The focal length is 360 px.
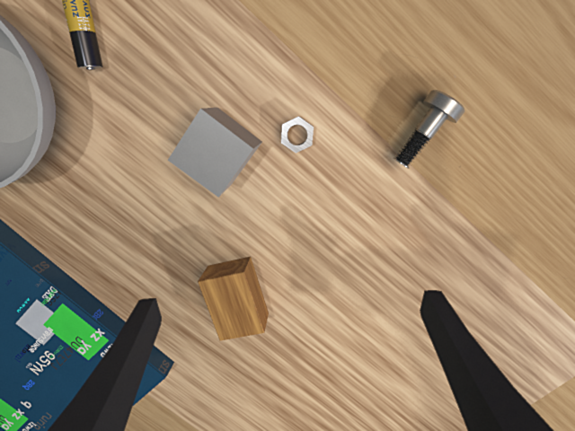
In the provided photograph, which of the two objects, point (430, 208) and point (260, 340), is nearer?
point (430, 208)

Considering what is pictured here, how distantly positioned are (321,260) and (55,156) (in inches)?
7.85

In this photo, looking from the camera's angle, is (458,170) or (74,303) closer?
(458,170)

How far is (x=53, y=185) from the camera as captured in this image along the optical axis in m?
0.254

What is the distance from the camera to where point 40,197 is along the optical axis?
25.8cm

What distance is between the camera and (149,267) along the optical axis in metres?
0.269

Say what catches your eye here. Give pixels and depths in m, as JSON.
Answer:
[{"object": "battery", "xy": [83, 34], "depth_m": 0.209}, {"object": "nut", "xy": [287, 139], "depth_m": 0.222}, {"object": "block", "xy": [214, 150], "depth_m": 0.202}, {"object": "bolt", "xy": [430, 124], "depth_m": 0.206}]

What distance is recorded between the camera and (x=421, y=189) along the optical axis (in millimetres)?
235

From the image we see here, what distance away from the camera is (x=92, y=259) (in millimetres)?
270

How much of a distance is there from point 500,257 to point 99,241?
0.288 metres

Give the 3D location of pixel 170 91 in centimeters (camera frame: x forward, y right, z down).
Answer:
(22.8, -7.5, -8.0)

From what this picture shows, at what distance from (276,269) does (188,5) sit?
179mm

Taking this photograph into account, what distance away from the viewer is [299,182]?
240mm

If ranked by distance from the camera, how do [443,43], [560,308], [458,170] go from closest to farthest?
[443,43], [458,170], [560,308]

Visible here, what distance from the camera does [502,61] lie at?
0.690 feet

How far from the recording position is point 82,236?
26.5 cm

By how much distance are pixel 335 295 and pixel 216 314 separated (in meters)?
0.087

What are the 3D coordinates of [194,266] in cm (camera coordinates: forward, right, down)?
(26.6, -6.9, 3.8)
